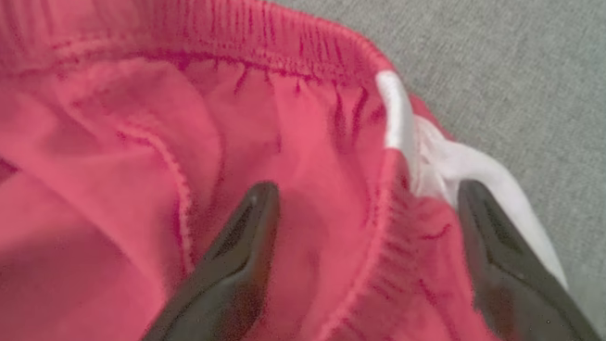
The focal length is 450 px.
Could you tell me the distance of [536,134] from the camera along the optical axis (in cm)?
12.9

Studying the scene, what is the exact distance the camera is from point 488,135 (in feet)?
0.42

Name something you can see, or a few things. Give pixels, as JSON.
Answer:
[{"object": "red garment", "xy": [4, 175]}]

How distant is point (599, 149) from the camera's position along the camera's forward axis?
0.13m

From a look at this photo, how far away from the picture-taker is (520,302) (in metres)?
0.07

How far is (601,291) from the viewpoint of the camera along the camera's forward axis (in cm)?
11.3

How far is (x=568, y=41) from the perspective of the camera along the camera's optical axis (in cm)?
14.3

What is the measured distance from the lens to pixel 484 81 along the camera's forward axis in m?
0.13

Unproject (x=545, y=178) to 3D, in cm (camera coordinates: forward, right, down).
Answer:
(12.3, 7.0, 0.2)

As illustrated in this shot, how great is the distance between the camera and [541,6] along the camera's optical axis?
5.81 inches
